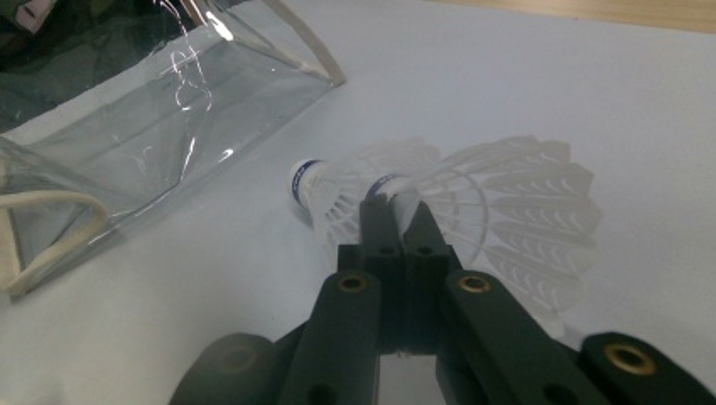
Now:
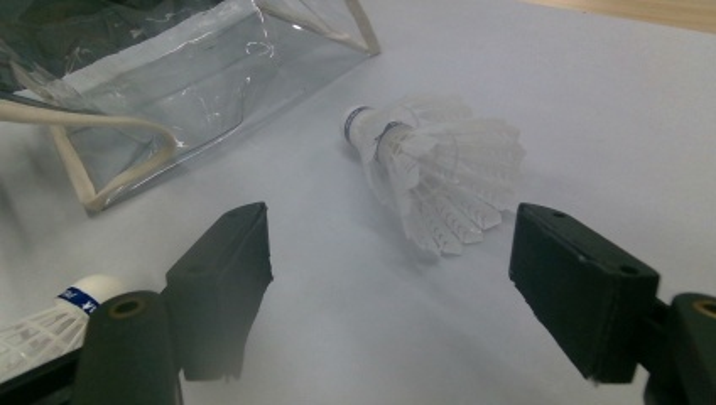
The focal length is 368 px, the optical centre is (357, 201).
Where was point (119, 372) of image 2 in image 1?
on the gripper
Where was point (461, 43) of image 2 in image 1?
[436, 64]
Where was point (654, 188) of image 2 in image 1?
[675, 253]
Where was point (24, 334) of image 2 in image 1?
out of view
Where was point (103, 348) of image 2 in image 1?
on the gripper
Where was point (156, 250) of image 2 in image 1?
[74, 348]
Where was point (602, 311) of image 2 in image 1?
on the gripper
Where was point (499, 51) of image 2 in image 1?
[478, 72]
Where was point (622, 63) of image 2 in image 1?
[623, 79]
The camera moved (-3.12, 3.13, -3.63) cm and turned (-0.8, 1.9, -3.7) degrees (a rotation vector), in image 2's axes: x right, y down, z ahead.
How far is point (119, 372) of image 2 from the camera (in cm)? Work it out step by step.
In image 1: it moves with the camera, so can't triangulate
Estimated depth ≈ 5.2 cm
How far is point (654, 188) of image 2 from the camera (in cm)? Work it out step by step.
In image 1: (675, 253)
Lens distortion: small
Corrected for the turn = (675, 253) rotated by (0.8, -1.9, 3.7) degrees = (650, 266)
Shift in y = 266 − 188 = 78 px
Pixels from centre = 266 − 201 = 65 px
Depth = (focal length × move down − pixels from centre × move ahead) / shift = (368 × 3.13 − 65 × (-3.63)) / 78 = (1151.84 − (-235.95)) / 78 = 1387.79 / 78 = 17.8 cm
